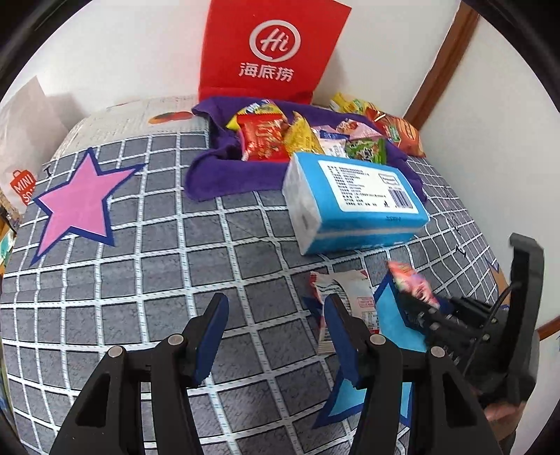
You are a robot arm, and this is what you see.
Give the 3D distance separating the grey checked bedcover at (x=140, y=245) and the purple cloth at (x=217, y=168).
Close to 10.4 centimetres.

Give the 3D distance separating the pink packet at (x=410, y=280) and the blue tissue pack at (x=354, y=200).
Close to 10.8 centimetres.

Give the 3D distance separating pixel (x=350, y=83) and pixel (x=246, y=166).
Close to 49.4 centimetres.

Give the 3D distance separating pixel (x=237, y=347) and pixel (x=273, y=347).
Close to 2.7 centimetres.

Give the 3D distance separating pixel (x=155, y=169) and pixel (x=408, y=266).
Close to 31.8 centimetres.

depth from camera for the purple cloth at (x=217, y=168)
I'd estimate 19.7 centimetres.

